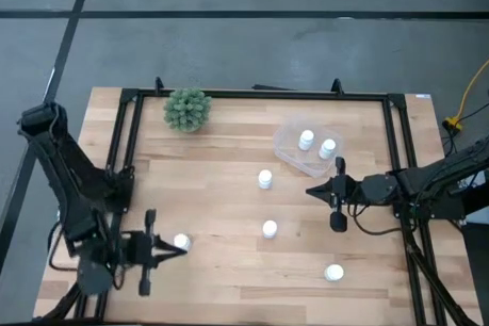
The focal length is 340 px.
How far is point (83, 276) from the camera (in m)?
0.625
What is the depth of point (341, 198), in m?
0.796
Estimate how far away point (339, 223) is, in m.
0.819
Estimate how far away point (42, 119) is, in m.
0.716
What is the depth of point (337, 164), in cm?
87.6
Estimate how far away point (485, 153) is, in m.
0.716
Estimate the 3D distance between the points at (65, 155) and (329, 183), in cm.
64.7
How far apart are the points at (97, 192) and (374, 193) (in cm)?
70.2
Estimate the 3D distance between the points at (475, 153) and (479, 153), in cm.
0.8
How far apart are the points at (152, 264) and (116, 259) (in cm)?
7.5
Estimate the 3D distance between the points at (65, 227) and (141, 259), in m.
0.163
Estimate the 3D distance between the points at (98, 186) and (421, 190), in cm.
80.1
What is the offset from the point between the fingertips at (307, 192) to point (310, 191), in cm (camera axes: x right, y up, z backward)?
0.7, 0.4, 0.7
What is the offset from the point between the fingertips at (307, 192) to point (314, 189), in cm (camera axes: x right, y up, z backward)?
1.7, 1.0, 1.4
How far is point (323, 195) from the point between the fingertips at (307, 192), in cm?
4.9
